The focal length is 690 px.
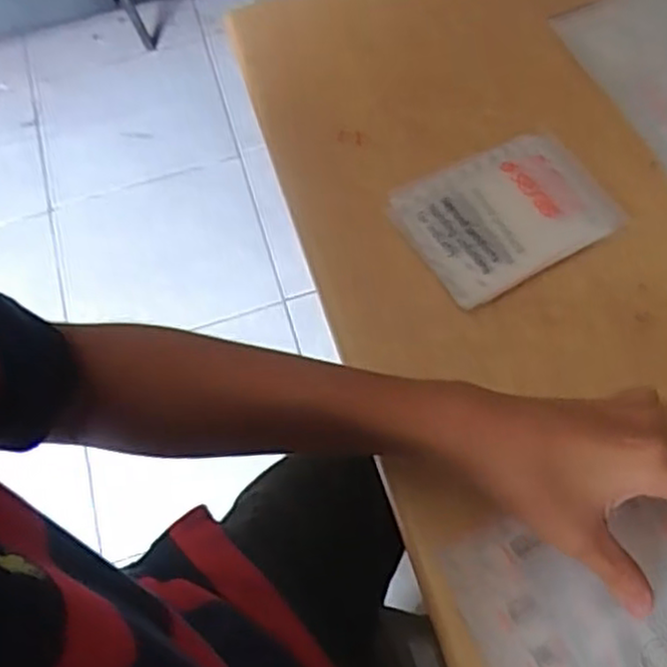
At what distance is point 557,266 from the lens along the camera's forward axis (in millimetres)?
431

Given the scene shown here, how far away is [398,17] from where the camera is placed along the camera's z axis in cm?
58.1

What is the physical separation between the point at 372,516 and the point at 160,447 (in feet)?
0.829

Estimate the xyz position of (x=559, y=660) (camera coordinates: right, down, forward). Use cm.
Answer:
(10.9, 16.0, 30.4)

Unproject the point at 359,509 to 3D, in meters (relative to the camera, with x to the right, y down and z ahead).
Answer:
(0.026, 0.158, 0.606)

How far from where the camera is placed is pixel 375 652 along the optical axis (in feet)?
1.884

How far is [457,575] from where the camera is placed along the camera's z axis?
0.340 m

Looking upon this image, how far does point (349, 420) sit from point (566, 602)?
14.3cm

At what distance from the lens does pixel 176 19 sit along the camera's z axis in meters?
1.877

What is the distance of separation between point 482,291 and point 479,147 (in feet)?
0.387

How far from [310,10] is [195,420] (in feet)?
1.256

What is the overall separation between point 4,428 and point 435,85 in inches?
14.39

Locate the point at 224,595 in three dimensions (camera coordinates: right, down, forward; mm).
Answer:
(-74, 191, 503)

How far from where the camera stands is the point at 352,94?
0.551 meters

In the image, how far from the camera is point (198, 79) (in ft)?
6.018

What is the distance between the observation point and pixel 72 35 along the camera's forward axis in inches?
73.65

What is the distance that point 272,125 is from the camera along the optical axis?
55.4 cm
